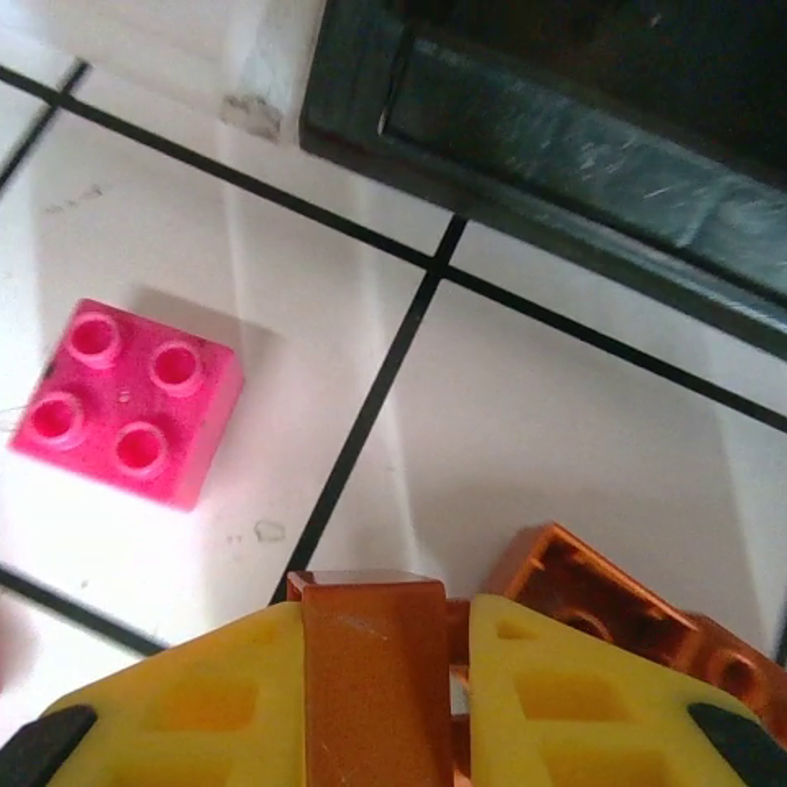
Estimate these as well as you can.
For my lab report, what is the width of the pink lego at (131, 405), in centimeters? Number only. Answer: 3.4
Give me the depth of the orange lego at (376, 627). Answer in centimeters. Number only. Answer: 8.7
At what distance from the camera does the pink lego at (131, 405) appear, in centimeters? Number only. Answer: 11.8
